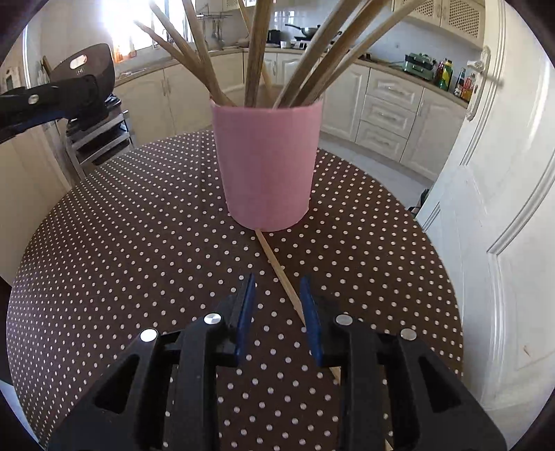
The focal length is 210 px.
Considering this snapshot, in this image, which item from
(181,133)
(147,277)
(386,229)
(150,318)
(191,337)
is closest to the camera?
(191,337)

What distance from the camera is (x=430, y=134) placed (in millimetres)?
1135

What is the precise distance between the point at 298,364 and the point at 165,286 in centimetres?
12.3

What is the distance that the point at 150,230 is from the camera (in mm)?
199

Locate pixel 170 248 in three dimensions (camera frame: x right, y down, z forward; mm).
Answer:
(-100, 21, 185)

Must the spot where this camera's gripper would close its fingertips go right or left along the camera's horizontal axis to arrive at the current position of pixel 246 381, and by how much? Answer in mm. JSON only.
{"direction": "left", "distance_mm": 21}

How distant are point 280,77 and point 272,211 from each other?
6.182ft

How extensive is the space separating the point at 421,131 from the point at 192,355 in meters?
1.71

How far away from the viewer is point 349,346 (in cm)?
6.2

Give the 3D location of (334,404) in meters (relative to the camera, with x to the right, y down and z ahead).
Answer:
(0.039, 0.120, 0.103)

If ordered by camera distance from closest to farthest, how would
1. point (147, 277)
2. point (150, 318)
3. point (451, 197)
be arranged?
point (150, 318) → point (147, 277) → point (451, 197)

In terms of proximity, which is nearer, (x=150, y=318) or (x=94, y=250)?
(x=150, y=318)

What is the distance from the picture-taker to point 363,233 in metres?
0.20

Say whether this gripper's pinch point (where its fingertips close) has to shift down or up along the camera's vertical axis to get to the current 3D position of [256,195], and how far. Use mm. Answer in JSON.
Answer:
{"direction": "up", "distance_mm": 60}

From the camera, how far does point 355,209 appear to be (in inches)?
8.70

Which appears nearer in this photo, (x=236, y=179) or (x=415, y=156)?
(x=236, y=179)

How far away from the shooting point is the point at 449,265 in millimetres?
350

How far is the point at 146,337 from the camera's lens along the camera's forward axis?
0.06 metres

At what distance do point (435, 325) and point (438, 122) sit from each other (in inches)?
61.50

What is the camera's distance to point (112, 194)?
9.32 inches

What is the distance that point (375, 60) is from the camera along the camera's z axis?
130.2 centimetres

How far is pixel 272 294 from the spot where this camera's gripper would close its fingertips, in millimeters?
35

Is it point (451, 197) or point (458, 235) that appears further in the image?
point (451, 197)

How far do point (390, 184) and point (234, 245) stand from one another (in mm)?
1481

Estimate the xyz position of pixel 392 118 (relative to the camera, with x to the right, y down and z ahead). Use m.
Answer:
(0.852, -0.788, 1.268)

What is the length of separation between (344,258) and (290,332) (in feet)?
0.26

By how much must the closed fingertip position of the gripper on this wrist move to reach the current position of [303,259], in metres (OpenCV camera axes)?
(0.022, -0.008, 0.051)
